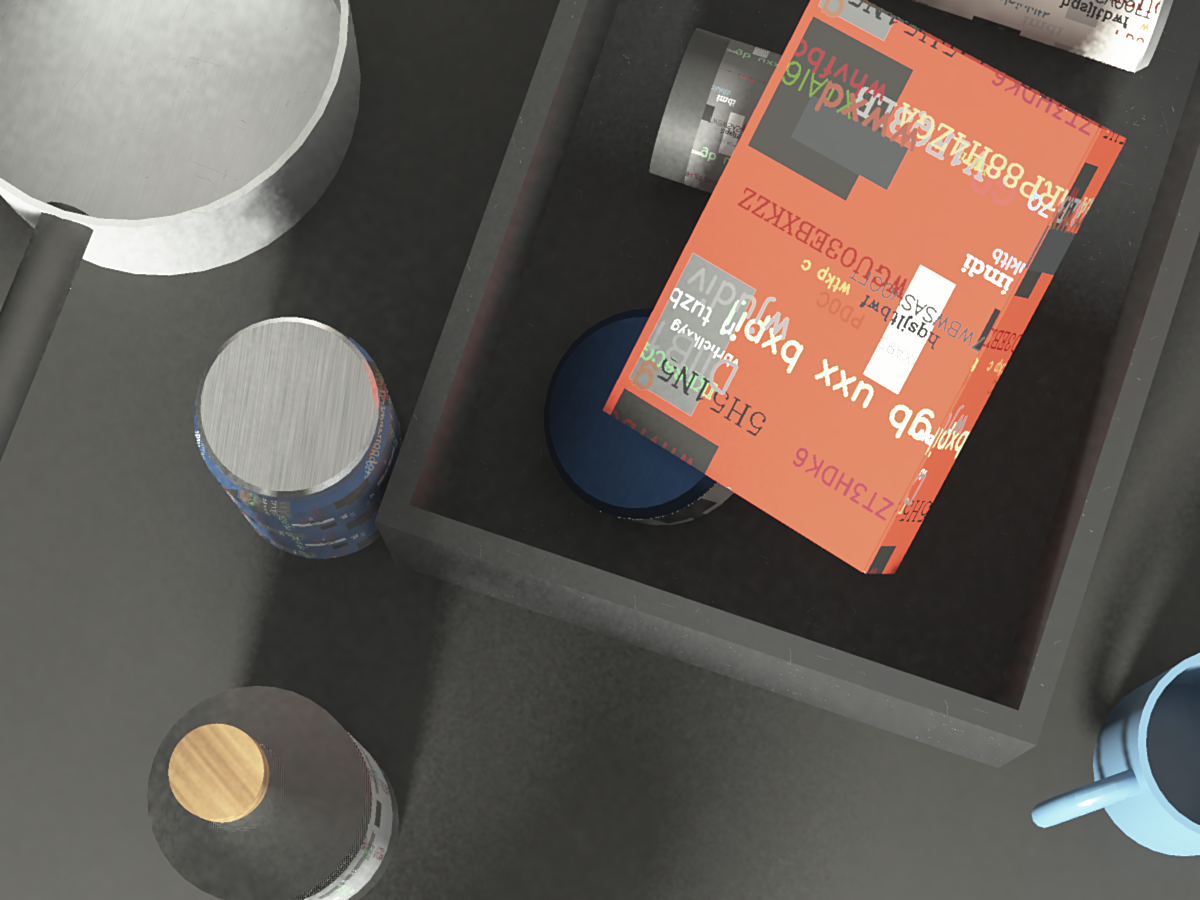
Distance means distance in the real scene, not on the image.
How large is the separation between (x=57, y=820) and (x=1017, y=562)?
405mm

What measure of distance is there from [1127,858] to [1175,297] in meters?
0.24

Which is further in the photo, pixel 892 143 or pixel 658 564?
pixel 658 564

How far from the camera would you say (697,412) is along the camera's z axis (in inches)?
49.09

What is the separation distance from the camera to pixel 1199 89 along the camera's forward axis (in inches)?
51.84

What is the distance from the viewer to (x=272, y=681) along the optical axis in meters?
1.32

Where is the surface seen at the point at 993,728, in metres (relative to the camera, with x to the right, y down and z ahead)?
(0.146, 0.103, 1.199)

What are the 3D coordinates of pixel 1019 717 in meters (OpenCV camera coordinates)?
(0.156, 0.099, 1.200)

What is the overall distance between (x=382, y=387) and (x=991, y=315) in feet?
0.75

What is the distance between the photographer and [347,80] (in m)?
1.30

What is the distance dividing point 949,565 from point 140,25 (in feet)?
1.34

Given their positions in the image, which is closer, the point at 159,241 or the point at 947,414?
the point at 947,414

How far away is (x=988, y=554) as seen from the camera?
132.8 centimetres

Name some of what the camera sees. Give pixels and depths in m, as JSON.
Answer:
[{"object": "bottle", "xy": [270, 800], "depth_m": 1.053}, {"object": "book", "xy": [861, 278], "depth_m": 1.217}]

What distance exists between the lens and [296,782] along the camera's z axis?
108.6cm

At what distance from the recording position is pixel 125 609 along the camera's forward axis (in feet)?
4.36

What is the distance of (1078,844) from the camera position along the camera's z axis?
1311 mm

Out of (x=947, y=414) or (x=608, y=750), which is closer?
(x=947, y=414)
